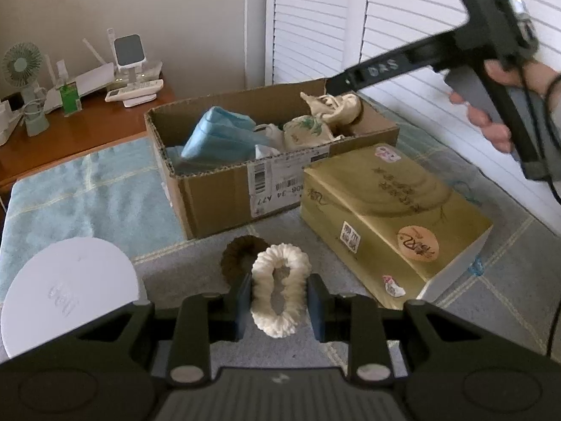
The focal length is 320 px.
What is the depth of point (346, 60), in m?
0.55
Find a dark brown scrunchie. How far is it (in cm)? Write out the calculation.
Location: (246, 247)
Edge pixels: (224, 278), (255, 236)
Span in pixels = √((255 − 224)² + (278 − 236)²) = 52 px
Real span ≈ 4.1 cm
Depth = focal length × real span ÷ span in pixels = 320 × 4.1 ÷ 52 = 25.2 cm
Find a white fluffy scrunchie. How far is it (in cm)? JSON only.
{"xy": [277, 256], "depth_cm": 15.7}
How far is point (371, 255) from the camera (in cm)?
21.2
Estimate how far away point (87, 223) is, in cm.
27.5
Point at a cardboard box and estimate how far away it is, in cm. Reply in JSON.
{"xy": [405, 233], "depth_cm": 19.5}
